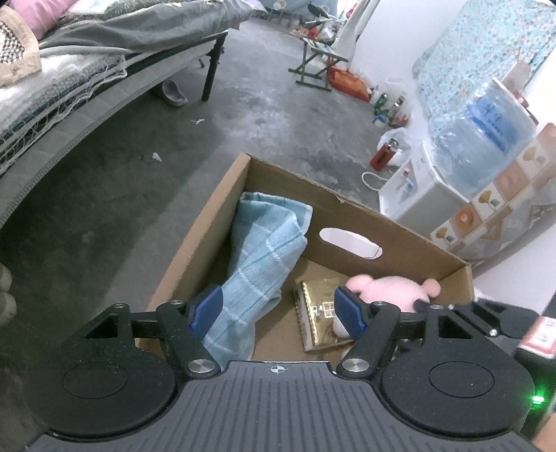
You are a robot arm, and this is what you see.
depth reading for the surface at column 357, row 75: 182.6 cm
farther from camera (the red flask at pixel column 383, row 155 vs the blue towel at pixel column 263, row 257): the red flask
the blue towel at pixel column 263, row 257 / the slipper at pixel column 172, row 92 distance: 115.3 cm
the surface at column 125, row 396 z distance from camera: 4.5 cm
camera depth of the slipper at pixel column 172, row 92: 101.2 cm
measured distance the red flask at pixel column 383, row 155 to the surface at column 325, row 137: 30.8 cm
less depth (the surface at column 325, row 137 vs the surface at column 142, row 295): the surface at column 142, row 295
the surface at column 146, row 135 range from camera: 86.5 cm
